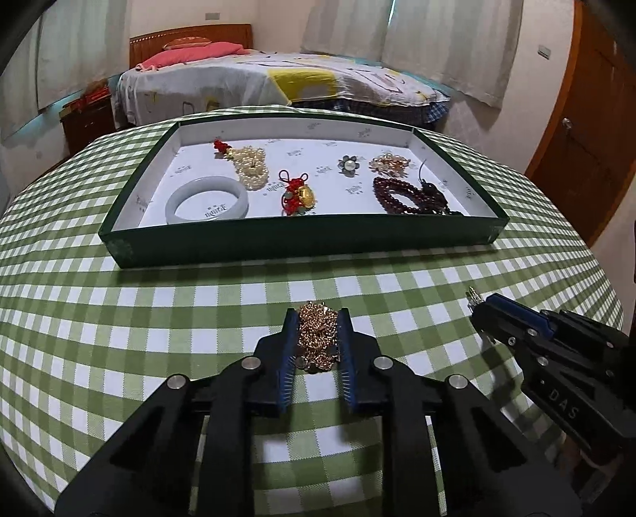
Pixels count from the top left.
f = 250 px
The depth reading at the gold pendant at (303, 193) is 7.5 in.
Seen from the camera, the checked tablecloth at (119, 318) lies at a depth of 4.3 in.
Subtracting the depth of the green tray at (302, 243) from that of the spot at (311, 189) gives 2.5 in.
